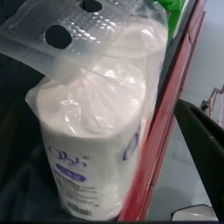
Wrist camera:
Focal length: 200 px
(1) Camera-to-surface at [132, 135] range? Give it in mm. Leave out the unit.
Solution: 131
(2) Of the surface at [144, 186] and the surface at [117, 20], which is a longer way from the camera?
Solution: surface at [144, 186]
(3) The surface at [78, 181] vs the surface at [3, 11], which is nearer the lens?
Solution: surface at [78, 181]
(4) How distant is the surface at [13, 194] from the surface at [3, 11]? Give it in mm. Leave out the unit.
Solution: 314
(5) In this photo, does the surface at [13, 194] lie less than 470 millimetres from the point the shot was taken from? Reply YES or NO.
Solution: YES
(6) Judging from the image, how far is the surface at [132, 135] from the surface at [78, 181]? Give it in mm. Leave out the unit.
Solution: 54
